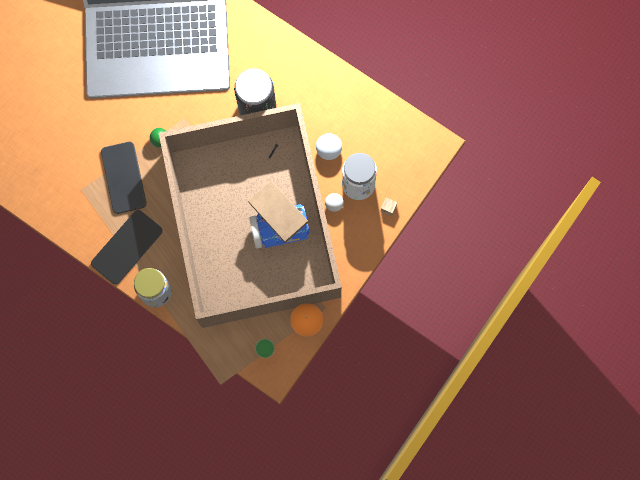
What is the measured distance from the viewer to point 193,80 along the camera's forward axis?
278.9cm

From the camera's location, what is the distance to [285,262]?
2708 mm

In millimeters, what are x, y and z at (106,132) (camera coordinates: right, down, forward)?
(-464, -234, 2778)

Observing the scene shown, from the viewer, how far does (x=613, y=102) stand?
3.662 m

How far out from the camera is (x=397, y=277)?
11.675 ft

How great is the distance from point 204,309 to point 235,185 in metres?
0.277

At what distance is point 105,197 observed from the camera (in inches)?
108.11

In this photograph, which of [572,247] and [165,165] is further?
[572,247]

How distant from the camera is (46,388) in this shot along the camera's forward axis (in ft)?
11.489

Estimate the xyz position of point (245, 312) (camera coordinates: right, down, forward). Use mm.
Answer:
(-152, 148, 2614)

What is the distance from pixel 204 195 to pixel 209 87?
24.1 centimetres

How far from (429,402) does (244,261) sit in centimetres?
98.3

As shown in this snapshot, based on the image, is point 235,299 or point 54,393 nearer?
point 235,299

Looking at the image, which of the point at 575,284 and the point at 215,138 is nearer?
the point at 215,138

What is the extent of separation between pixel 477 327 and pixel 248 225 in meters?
1.029

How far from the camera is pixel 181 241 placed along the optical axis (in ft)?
8.531

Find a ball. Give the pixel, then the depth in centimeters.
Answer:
(334, 202), 269.8 centimeters

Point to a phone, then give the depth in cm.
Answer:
(123, 177), 274.7 cm

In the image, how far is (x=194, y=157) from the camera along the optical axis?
276.0 centimetres
